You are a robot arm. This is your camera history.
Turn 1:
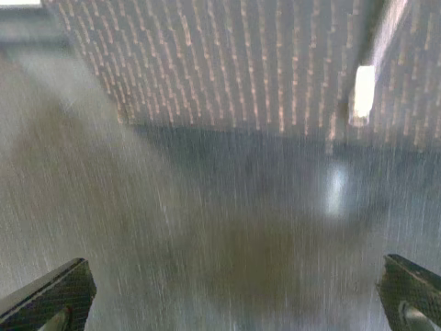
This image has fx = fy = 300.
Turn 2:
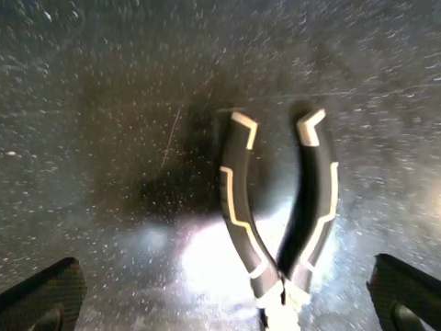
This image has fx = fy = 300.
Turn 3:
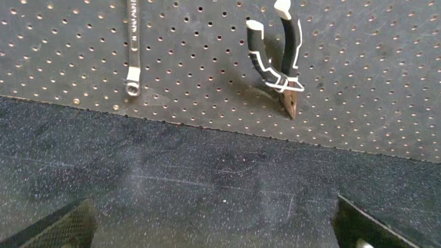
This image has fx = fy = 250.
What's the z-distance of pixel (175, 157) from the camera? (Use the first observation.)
33.4 centimetres
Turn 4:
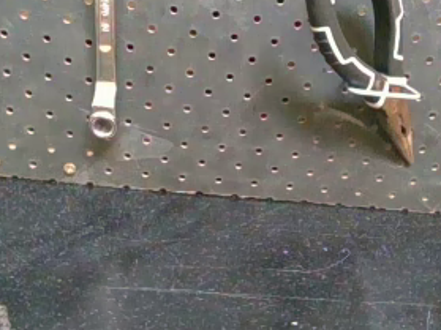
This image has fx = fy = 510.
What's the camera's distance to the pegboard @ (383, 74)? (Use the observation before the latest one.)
31.2 centimetres
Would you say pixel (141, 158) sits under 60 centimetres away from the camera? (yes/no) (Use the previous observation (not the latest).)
Yes
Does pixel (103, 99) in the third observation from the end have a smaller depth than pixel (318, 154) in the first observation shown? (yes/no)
Yes
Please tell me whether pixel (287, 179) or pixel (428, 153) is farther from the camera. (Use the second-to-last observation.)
Pixel (428, 153)
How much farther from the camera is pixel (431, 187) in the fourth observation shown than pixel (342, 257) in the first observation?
12.4 centimetres
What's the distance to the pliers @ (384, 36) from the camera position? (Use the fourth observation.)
29.9 centimetres
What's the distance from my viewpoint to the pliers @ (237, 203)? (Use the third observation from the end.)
14.0 centimetres
